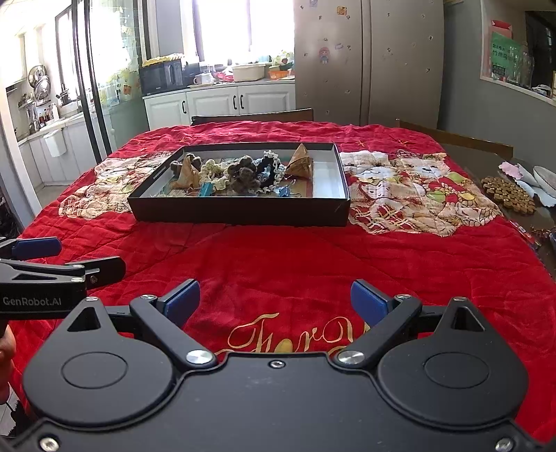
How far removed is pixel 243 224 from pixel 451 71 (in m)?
1.597

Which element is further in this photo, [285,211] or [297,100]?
[297,100]

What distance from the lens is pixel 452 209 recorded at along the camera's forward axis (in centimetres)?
34.4

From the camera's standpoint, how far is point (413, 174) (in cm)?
44.5

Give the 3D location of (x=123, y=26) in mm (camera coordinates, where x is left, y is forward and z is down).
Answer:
(1393, 1538, -1749)

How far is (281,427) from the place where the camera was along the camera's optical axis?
0.118ft

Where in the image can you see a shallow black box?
(239, 212)

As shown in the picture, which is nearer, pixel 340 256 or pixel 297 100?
pixel 340 256

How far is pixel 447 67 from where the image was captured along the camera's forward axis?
1.133 metres

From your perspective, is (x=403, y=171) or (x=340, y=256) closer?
(x=340, y=256)

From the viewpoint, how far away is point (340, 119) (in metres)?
1.446

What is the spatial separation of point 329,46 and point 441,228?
52.52 inches

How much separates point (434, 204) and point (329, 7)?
53.22 inches

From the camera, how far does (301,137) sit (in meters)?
0.632

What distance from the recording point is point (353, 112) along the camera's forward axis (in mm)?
1407

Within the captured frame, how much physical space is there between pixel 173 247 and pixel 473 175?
0.627 metres

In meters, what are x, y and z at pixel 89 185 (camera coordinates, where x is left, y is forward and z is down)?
(0.437, 0.486, -0.078)

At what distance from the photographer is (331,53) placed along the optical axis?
1227mm

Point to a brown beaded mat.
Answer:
(509, 195)
